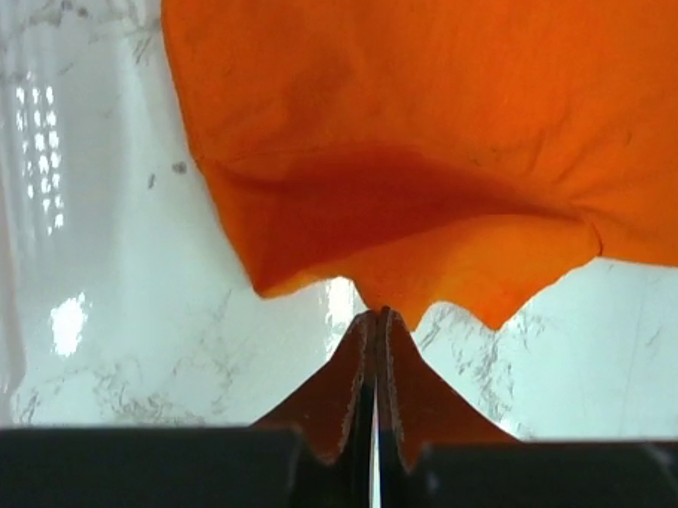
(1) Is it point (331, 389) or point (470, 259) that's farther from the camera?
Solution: Point (470, 259) is more distant.
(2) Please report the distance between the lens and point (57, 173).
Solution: The camera is 21.6 centimeters from point (57, 173).
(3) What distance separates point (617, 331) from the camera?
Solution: Roughly 31.8 centimeters from the viewpoint.
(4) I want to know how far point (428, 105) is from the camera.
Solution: Point (428, 105) sits about 24.6 centimeters away.
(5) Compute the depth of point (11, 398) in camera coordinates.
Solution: Close to 23.4 centimeters.
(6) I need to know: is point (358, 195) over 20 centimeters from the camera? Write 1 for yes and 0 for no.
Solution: 1
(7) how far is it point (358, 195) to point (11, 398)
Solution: approx 15.8 centimeters
